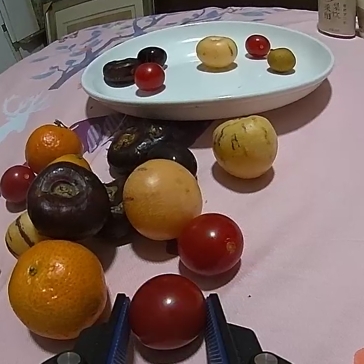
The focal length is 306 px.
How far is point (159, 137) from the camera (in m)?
0.200
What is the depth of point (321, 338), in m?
0.114
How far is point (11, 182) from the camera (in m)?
0.200
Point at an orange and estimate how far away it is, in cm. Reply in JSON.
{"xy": [58, 289], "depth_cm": 11.4}
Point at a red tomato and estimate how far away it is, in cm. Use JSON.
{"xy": [167, 311], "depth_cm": 11.0}
